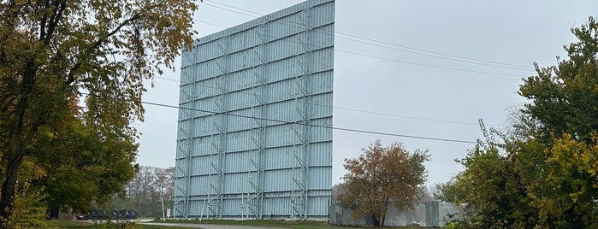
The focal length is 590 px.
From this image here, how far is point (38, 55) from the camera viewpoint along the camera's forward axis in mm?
12648

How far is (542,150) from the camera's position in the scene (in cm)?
1400

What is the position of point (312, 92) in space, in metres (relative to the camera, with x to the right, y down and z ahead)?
(1.03, -1.65, 44.75)

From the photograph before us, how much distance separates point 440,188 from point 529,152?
186ft

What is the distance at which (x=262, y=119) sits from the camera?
45.5 metres

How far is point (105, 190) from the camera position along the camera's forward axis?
116 ft

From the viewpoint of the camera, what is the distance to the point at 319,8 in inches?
1811

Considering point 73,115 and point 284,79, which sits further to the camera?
point 284,79

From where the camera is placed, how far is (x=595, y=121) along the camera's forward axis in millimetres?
14547

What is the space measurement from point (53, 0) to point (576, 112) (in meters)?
13.0

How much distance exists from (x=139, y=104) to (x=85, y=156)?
18.9 m

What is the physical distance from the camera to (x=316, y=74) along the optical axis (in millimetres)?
44781

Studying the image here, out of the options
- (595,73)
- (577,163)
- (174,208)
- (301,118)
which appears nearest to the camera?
(577,163)

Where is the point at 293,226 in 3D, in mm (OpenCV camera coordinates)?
(-360, 6758, 35625)

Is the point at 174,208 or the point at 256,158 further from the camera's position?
the point at 174,208

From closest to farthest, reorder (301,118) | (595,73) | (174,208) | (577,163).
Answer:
(577,163) → (595,73) → (301,118) → (174,208)

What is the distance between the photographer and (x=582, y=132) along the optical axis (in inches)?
575

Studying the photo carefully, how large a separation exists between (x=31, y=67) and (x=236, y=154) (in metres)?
38.6

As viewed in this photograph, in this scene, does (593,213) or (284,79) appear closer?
(593,213)

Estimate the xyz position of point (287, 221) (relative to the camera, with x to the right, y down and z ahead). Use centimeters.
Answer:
(-82, 796, 4397)

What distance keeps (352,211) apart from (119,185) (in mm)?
16879

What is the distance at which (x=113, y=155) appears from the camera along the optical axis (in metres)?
35.6

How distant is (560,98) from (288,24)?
34.8 meters
